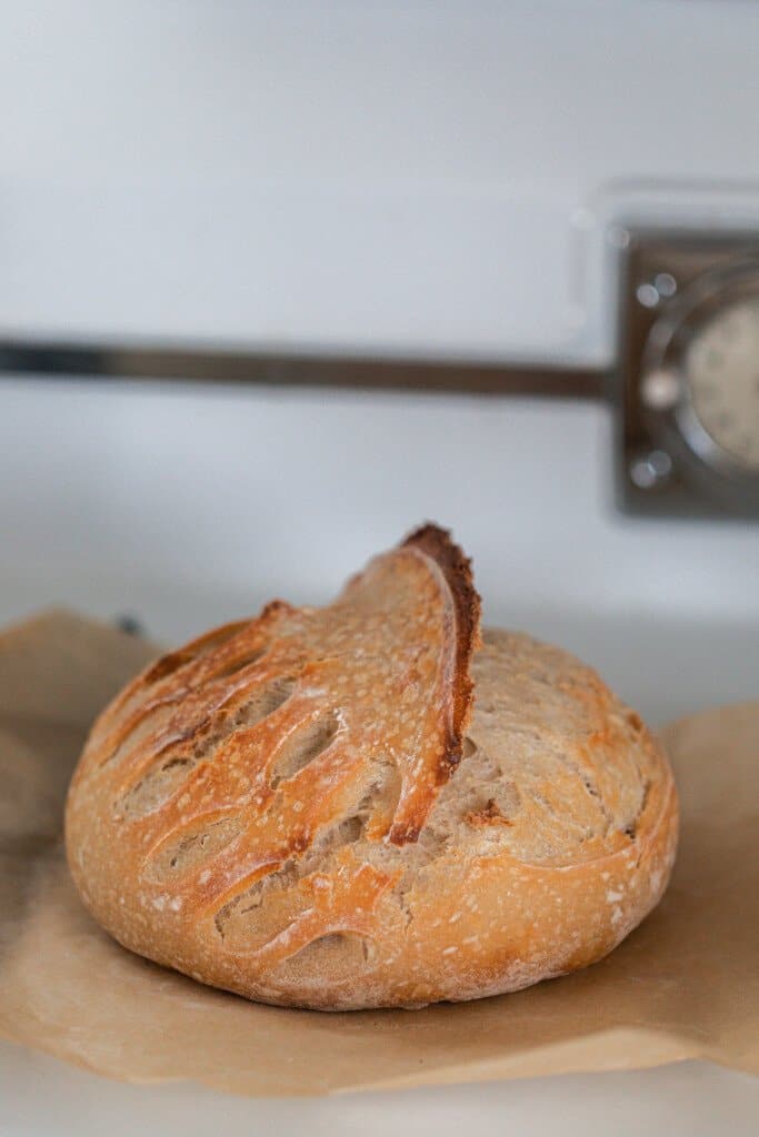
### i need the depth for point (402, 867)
Close to 63 cm.

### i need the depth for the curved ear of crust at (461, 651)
Close to 65 cm.

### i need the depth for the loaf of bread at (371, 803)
Close to 64 cm.

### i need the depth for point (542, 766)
Close to 67 cm.

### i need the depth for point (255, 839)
Close to 64 cm.

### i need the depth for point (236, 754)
Close to 66 cm.

